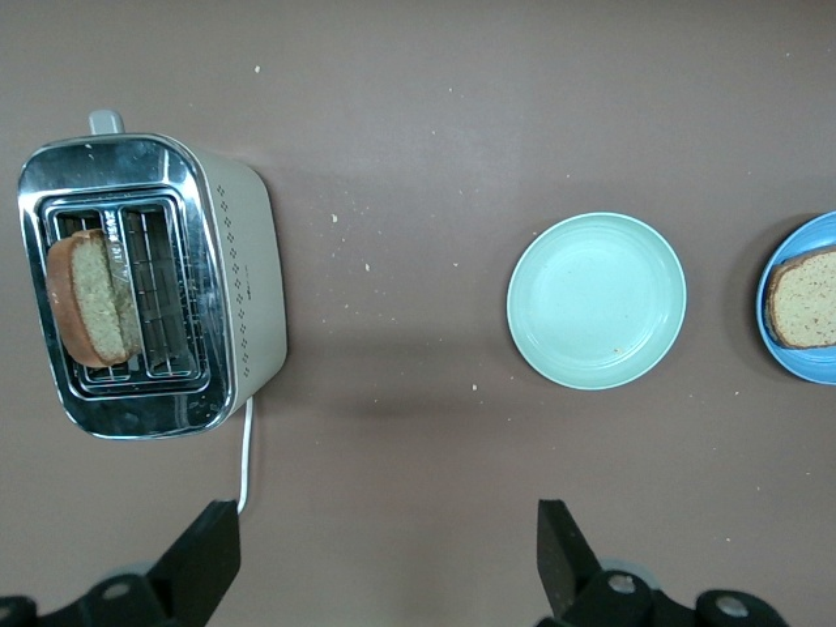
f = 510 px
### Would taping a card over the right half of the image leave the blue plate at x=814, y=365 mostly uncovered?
no

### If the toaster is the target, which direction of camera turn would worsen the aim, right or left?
right

